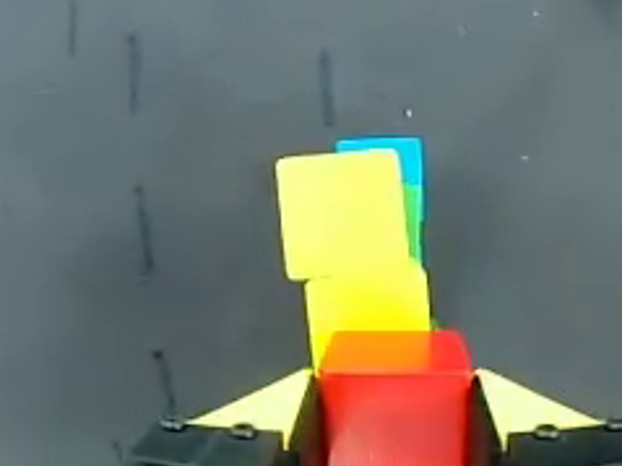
1. Give your best guess for how wide the yellow cube at 342,199 is. Tell me briefly.
Just about 3.0 centimeters.
